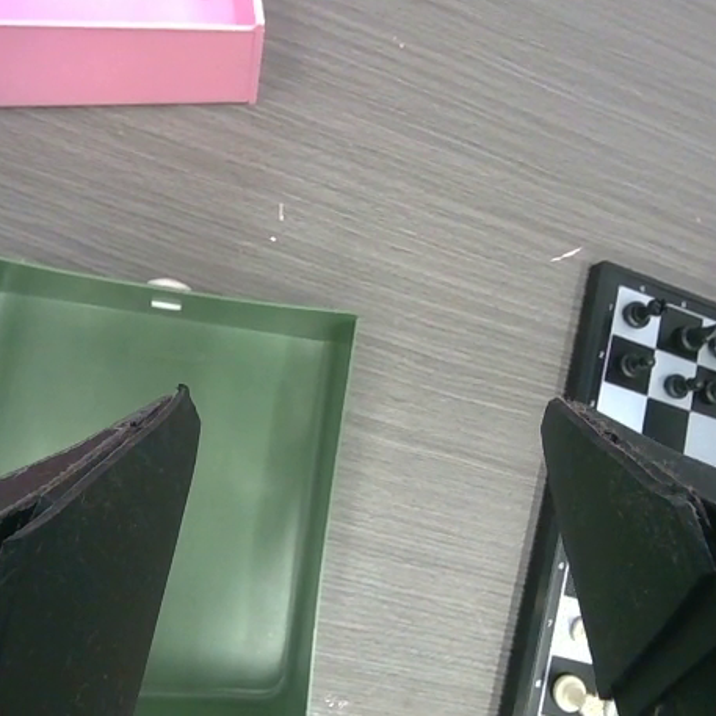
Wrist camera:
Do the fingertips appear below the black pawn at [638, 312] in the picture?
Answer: Yes.
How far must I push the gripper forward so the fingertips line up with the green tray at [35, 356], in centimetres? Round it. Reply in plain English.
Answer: Ignoring sideways offset, the green tray at [35, 356] is ahead of the fingertips along the approach axis by 12 cm.
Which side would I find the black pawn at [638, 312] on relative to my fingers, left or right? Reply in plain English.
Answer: To reach the black pawn at [638, 312], the hand has to go right.
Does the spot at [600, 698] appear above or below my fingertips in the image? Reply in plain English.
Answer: In the image, the spot at [600, 698] is below the fingertips.
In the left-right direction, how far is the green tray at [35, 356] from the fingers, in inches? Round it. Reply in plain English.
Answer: To be in line with the green tray at [35, 356], the fingertips should slide 7 in to the left.
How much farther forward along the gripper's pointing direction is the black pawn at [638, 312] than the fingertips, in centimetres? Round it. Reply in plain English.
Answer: Only counting the approach direction, the black pawn at [638, 312] is forward of the fingertip plane by 18 cm.
